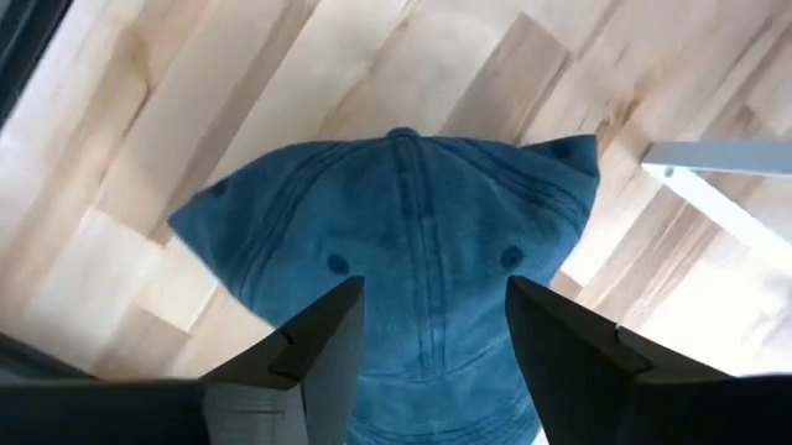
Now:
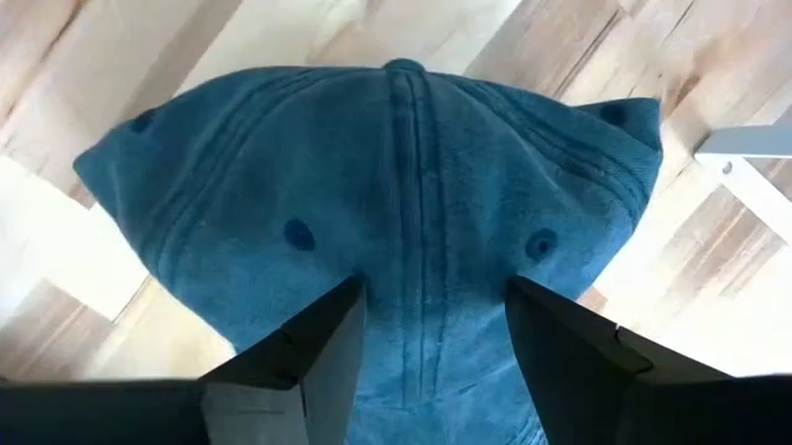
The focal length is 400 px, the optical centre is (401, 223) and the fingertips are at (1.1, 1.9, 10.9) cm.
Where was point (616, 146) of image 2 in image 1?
[562, 178]
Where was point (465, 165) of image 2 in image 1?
[450, 210]
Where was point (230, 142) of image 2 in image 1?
[288, 203]
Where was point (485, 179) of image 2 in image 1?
[465, 218]
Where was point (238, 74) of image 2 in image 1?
[282, 150]
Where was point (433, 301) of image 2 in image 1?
[436, 303]
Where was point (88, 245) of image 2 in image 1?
[165, 275]
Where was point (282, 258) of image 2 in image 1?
[327, 281]
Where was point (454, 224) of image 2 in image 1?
[446, 251]
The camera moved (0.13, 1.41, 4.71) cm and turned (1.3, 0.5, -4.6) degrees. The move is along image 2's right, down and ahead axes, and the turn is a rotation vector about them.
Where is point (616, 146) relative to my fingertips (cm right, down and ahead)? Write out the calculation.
Same point in image 1: (562, 178)
Lens distortion: small
Without the rotation = (562, 178) rotated by (-1.3, -0.5, 4.6) degrees = (560, 200)
Disparity in x = 560 - 616 = -56 px
Pixels from centre = 560 - 401 = 159 px
Depth = (focal length * move right - pixels from centre * move ahead) / disparity = (400 * 0.13 - 159 * 4.71) / (-56) = (52 - 748.89) / (-56) = -696.89 / (-56) = 12.4 cm
Right of the camera = (x - centre x) * depth / focal length = (616 - 401) * 12.4 / 400 = 6.7 cm
Down from the camera = (y - centre y) * depth / focal length = (146 - 223) * 12.4 / 400 = -2.4 cm
From the fingertips = (right, down, depth) - fingertips = (6.7, -2.4, 12.4) - (1.1, 1.9, 10.9) = (5.6, -4.3, 1.5) cm
Between the fingers? no
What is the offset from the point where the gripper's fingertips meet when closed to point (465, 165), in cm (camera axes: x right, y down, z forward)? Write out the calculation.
Same point in image 1: (450, 210)
Lens distortion: small
Without the rotation = (450, 210) rotated by (-1.3, -0.5, 4.6) degrees = (447, 223)
Disparity in y = 223 - 165 = 58 px
Pixels from centre = 223 - 223 = 0 px
Depth = (focal length * move down - pixels from centre * move ahead) / disparity = (400 * 1.41 - 0 * 4.71) / 58 = (564 - 0) / 58 = 564 / 58 = 9.7 cm
Right of the camera = (x - centre x) * depth / focal length = (465 - 401) * 9.7 / 400 = 1.6 cm
Down from the camera = (y - centre y) * depth / focal length = (165 - 223) * 9.7 / 400 = -1.4 cm
From the fingertips = (right, down, depth) - fingertips = (1.6, -1.4, 9.7) - (1.1, 1.9, 10.9) = (0.5, -3.3, -1.2) cm
Between the fingers? no
